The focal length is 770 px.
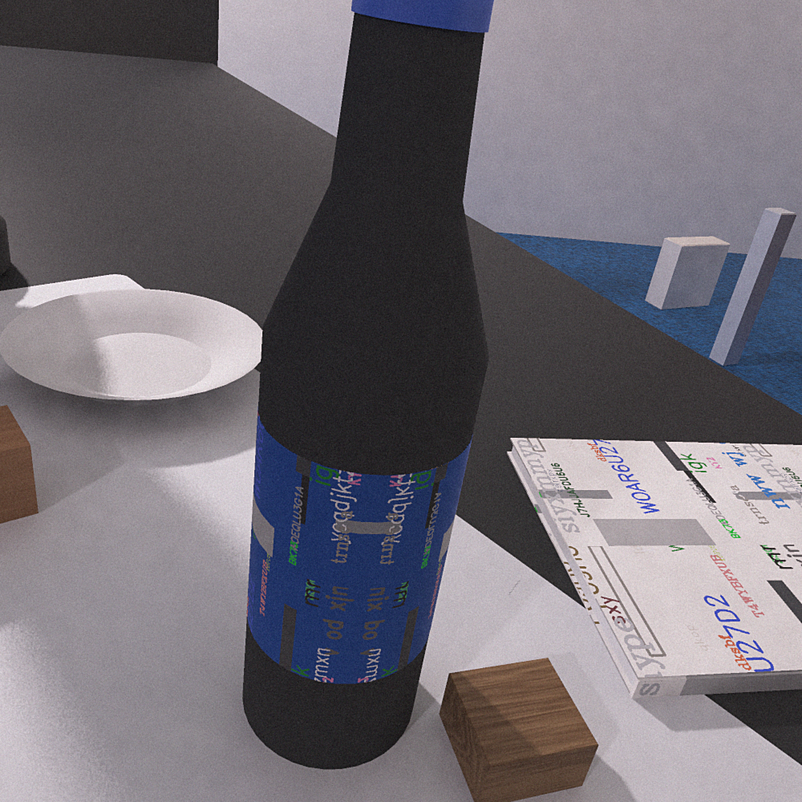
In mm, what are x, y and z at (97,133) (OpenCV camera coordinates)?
(-371, -327, 936)

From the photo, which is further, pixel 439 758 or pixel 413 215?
pixel 439 758

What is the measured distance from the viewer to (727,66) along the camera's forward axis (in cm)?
315.3

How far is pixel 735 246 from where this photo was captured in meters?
3.584

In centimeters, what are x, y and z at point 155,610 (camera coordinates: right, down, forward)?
(-9.3, 8.0, 29.1)

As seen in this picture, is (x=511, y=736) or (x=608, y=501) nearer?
(x=511, y=736)

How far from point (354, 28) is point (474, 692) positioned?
0.199 metres

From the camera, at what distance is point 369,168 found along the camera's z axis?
0.167 m

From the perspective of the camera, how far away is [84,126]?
0.960 m

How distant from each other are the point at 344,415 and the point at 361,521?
0.102ft

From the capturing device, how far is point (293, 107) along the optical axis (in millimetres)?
2955

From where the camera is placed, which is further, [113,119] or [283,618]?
[113,119]

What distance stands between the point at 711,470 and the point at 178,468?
0.925ft

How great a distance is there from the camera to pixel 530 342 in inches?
22.19

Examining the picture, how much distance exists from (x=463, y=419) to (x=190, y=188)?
67.6 centimetres

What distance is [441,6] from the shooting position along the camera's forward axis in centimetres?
15.1

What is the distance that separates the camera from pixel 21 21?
1.424m

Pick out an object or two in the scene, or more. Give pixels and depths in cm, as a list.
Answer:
- bottle [368,398]: 17.7 cm
